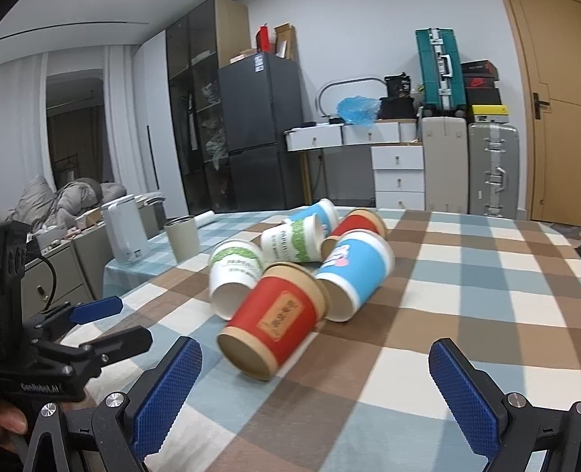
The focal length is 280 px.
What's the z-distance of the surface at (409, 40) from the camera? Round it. 1.7 m.
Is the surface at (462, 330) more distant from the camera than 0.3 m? No.
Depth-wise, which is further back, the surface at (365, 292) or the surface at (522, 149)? The surface at (522, 149).
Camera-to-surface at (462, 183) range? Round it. 1.5 m.
